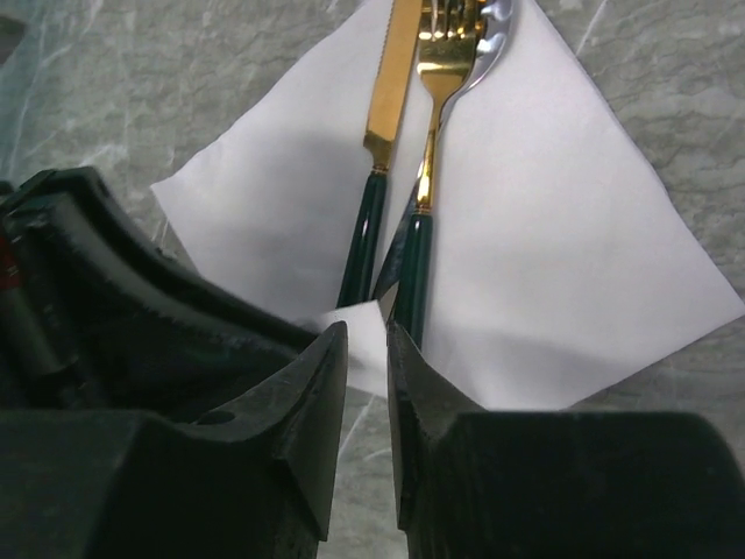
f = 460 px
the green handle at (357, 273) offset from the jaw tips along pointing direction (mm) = 57
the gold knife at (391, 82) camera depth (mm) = 209
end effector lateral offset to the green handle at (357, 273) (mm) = 6 to the left
